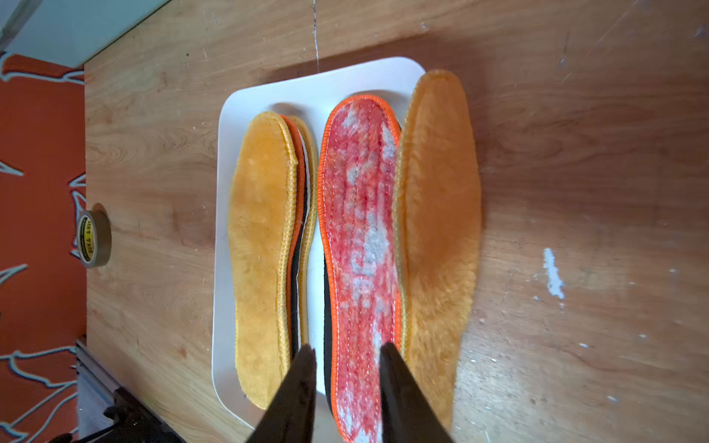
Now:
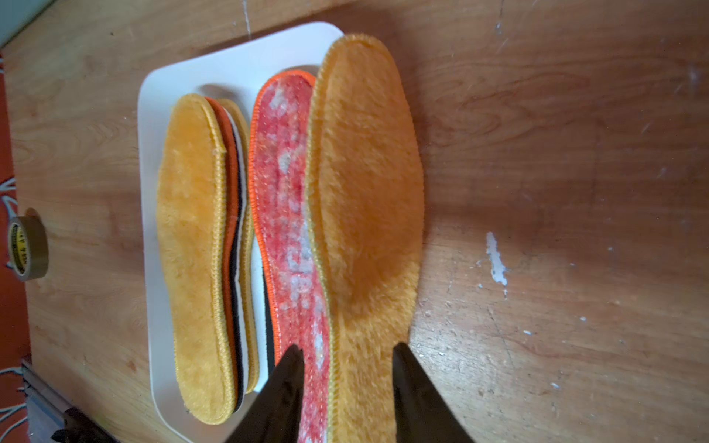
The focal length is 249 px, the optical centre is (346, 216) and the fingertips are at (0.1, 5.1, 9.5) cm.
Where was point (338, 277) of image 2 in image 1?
[415, 280]
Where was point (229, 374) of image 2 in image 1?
[286, 364]
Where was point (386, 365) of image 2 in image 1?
[443, 365]
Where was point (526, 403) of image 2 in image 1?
[581, 414]
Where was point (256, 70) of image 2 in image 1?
[327, 92]
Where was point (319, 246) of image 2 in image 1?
[402, 251]
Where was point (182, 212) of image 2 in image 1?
[254, 215]
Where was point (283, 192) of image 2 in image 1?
[350, 202]
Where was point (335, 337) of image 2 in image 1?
[407, 334]
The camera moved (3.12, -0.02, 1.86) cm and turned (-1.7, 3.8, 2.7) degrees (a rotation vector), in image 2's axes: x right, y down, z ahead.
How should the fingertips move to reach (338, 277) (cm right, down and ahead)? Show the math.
Match in image 1: (415, 280)
Lens distortion: small
With the camera's turn undone = (415, 280) rotated by (1.7, -3.8, -2.7) degrees = (400, 268)
Shift in x = 400 − 338 = 62 px
Pixels from centre = 400 − 346 = 54 px
Depth = (focal length × move right − pixels from centre × move ahead) ÷ shift = (249 × 3.12 − 54 × 1.86) ÷ 62 = (776.88 − 100.44) ÷ 62 = 676.44 ÷ 62 = 10.9 cm
Right of the camera ≈ -0.4 cm
Down from the camera ≈ 2.5 cm
From the fingertips = (right, down, depth) − fingertips = (-0.4, 2.5, 10.9) − (0.1, 5.1, 9.5) = (-0.5, -2.6, 1.4) cm
Between the fingers? no
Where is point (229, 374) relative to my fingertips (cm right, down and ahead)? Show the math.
Match in image 1: (286, 364)
Lens distortion: small
With the camera's turn undone = (286, 364) rotated by (1.7, -3.8, -2.7) degrees = (276, 360)
Shift in x = 276 − 229 = 47 px
Pixels from centre = 276 − 346 = -70 px
Depth = (focal length × move right − pixels from centre × move ahead) ÷ shift = (249 × 3.12 − (-70) × 1.86) ÷ 47 = (776.88 − (-130.2)) ÷ 47 = 907.08 ÷ 47 = 19.3 cm
Right of the camera ≈ -9.1 cm
Down from the camera ≈ 11.5 cm
From the fingertips = (right, down, depth) − fingertips = (-9.1, 11.5, 19.3) − (0.1, 5.1, 9.5) = (-9.2, 6.4, 9.8) cm
Between the fingers? no
